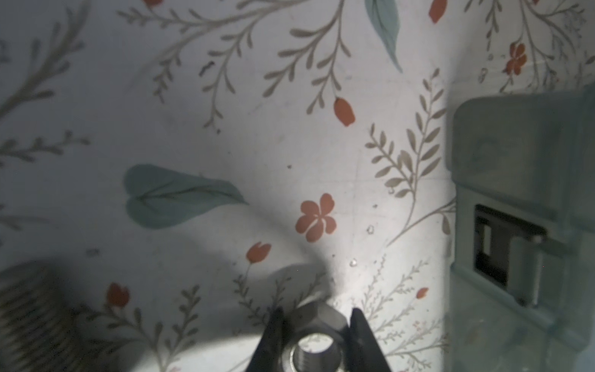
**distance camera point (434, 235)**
0.113 m

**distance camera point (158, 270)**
0.082 m

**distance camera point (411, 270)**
0.114 m

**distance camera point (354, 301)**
0.108 m

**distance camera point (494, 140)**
0.080 m

